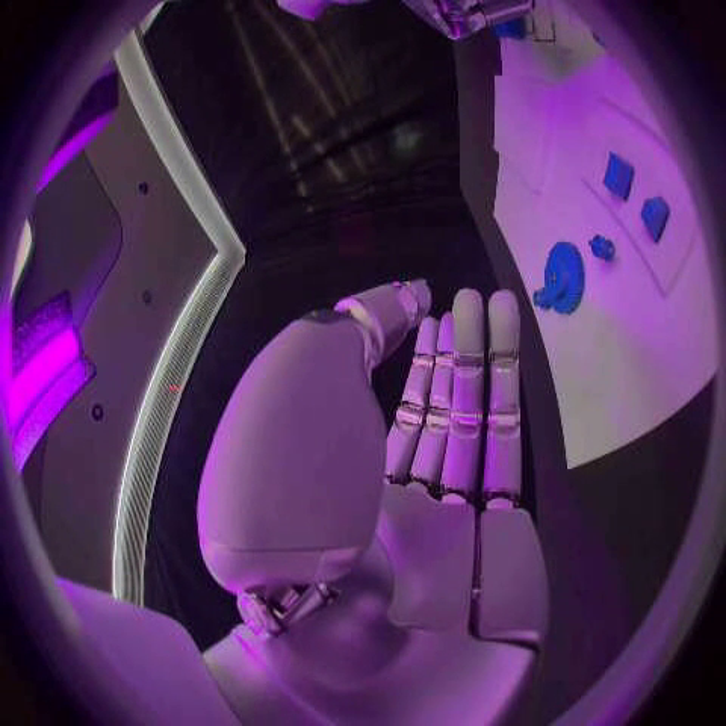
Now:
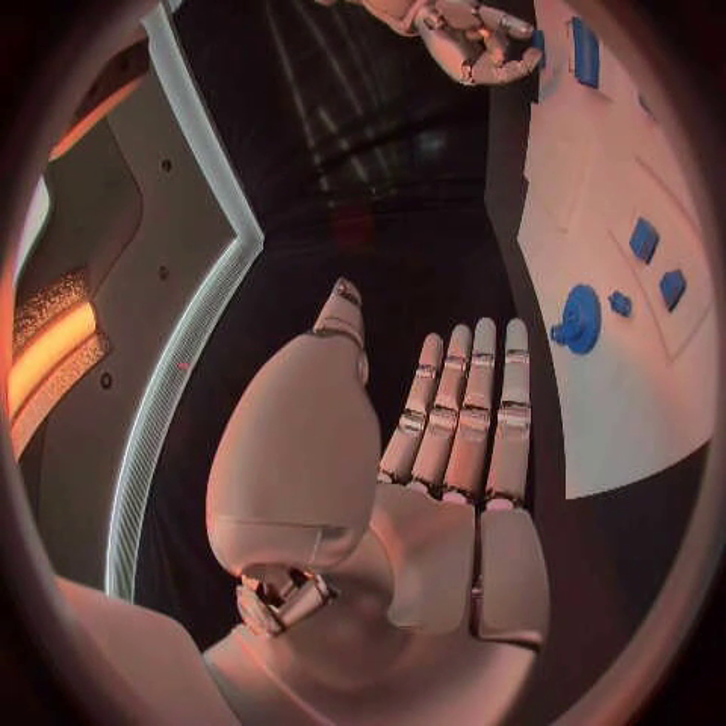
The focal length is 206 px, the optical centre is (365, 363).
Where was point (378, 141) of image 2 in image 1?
[353, 140]
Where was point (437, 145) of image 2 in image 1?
[411, 138]
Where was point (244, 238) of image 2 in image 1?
[225, 253]
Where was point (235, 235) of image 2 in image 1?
[216, 250]
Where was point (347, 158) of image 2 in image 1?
[323, 161]
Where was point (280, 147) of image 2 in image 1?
[256, 158]
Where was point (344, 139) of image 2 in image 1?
[318, 143]
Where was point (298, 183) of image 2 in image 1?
[276, 192]
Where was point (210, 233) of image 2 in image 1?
[192, 252]
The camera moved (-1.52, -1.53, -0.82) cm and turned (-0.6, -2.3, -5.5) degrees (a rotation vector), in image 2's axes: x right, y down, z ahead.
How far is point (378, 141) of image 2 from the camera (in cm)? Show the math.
Same point in image 1: (353, 140)
Lens distortion: too large to triangulate
Estimated depth ≈ 90.9 cm
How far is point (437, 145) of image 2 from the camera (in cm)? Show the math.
Same point in image 1: (411, 138)
Lens distortion: too large to triangulate
Estimated depth ≈ 79.4 cm
